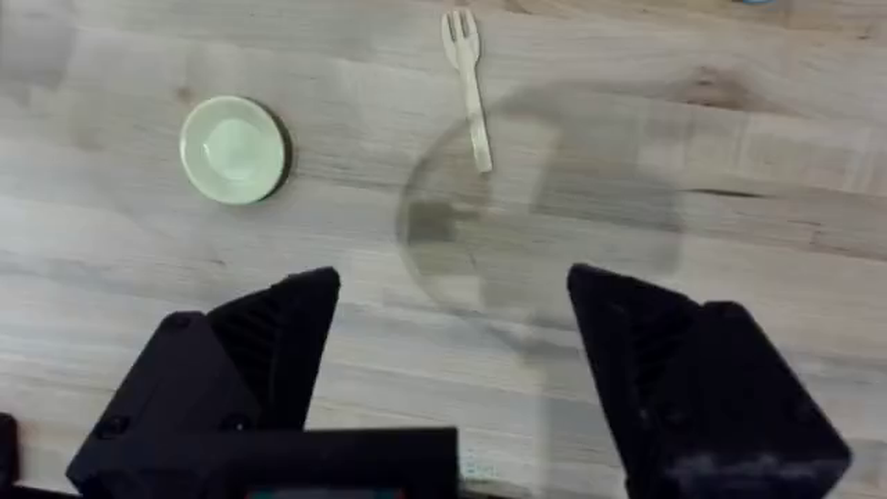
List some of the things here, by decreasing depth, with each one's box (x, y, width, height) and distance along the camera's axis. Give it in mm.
- pale green bowl: [180, 96, 106, 109]; 382 mm
- wooden fork: [442, 8, 50, 165]; 354 mm

